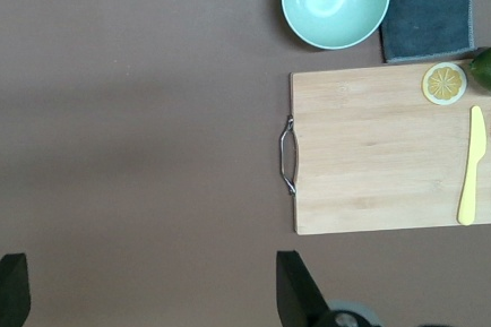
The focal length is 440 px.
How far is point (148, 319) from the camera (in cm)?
67.0
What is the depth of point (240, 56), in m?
0.598
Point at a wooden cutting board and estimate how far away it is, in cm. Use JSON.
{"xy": [381, 151], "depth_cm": 60.7}
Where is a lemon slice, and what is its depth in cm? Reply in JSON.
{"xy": [445, 79], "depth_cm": 58.5}
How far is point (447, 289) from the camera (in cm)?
64.9
